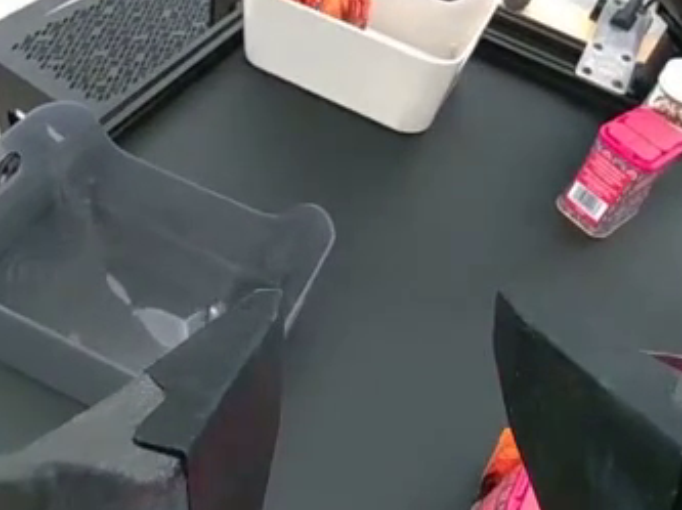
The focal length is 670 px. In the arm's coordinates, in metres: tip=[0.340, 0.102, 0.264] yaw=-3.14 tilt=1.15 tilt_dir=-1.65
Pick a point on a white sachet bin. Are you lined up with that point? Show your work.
White sachet bin: pixel (381, 70)
Going straight down, the gripper lands: below the image
Offset right in the image ≈ 0.068 m
Offset up in the image ≈ 0.387 m
Image right, in the arm's axes = (cos(yaw), sin(yaw)) = (cos(-3.14), sin(-3.14)) = (-1.000, -0.002)
Image up, in the arm's axes = (-sin(yaw), cos(yaw)) = (0.002, -1.000)
Move = offset right · image right + offset up · image up = 0.068 · (-1.000, -0.002) + 0.387 · (0.002, -1.000) = (-0.067, -0.387) m
New position = tip + move = (0.340, 0.102) + (-0.067, -0.387) = (0.273, -0.285) m
Length of the move = √((-0.067)² + (-0.387)²) = 0.393 m
Lined up (within 0.02 m)? 0.393 ≥ 0.02, so no
